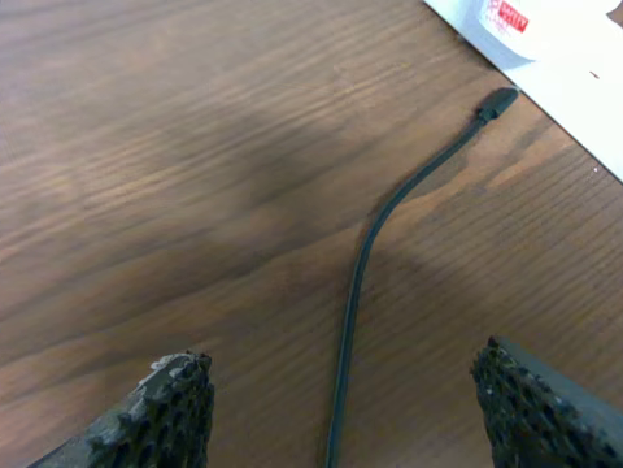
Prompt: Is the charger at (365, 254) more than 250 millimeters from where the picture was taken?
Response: No

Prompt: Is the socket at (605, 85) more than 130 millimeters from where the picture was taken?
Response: Yes

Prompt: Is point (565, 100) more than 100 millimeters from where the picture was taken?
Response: Yes

